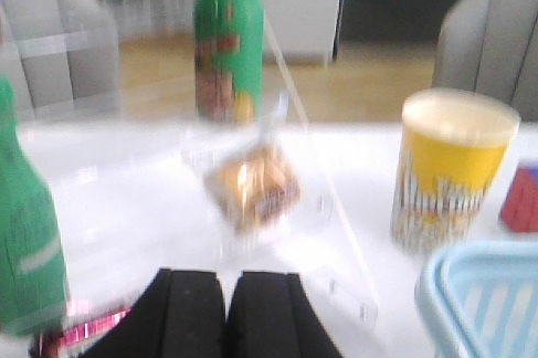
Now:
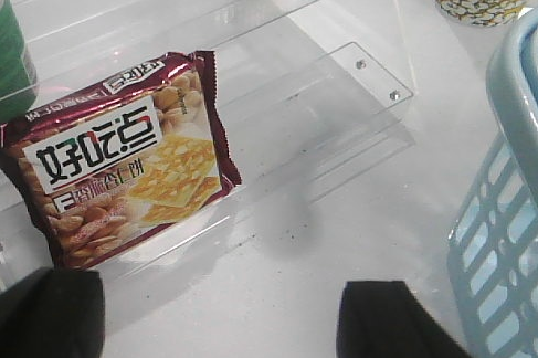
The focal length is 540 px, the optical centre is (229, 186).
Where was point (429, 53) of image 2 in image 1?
[390, 277]
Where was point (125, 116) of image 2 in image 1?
hidden
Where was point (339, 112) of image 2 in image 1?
hidden
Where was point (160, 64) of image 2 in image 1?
hidden
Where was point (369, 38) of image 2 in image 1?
[339, 264]
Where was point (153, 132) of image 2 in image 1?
hidden
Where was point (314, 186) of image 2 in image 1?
out of view
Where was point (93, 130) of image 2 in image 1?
hidden
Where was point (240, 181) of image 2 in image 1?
out of view
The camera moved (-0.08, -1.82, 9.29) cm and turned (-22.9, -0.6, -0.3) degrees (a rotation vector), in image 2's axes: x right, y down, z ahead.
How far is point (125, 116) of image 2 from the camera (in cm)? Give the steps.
Same point in image 1: hidden, so can't triangulate
Depth ≈ 32.4 cm
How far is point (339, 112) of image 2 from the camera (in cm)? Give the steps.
Same point in image 1: hidden, so can't triangulate
Depth ≈ 48.9 cm
